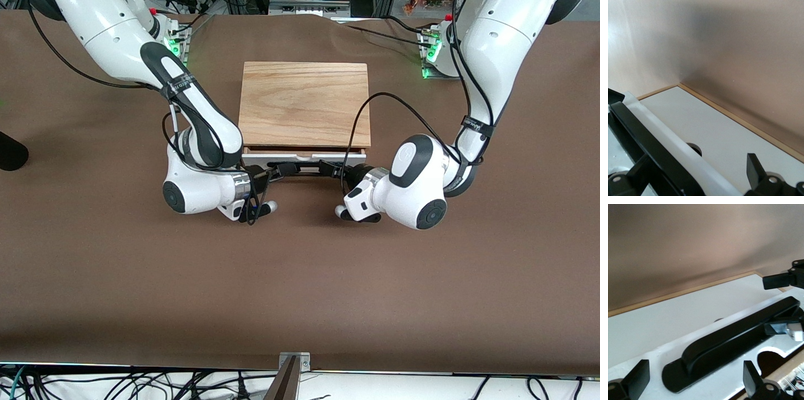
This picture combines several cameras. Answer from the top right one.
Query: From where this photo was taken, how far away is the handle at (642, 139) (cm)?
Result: Around 15.8 cm.
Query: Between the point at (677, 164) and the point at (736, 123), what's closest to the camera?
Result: The point at (677, 164) is closer.
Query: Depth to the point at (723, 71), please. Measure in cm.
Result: 24.8 cm from the camera.
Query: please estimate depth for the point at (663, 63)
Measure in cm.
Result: Around 38.3 cm.
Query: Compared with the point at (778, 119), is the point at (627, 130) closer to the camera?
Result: Yes.
